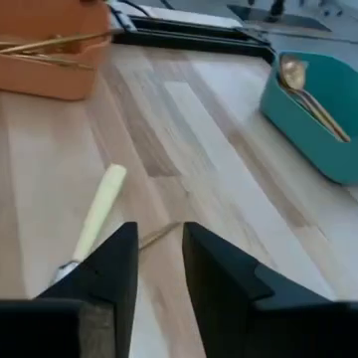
remaining end effector advance to the orange bin at column 13, row 77:
0.275 m
wrist cam up-down from the gripper axis to the orange bin at column 13, row 77:
up 0.035 m
lateral correction for the orange bin at column 13, row 77:
left
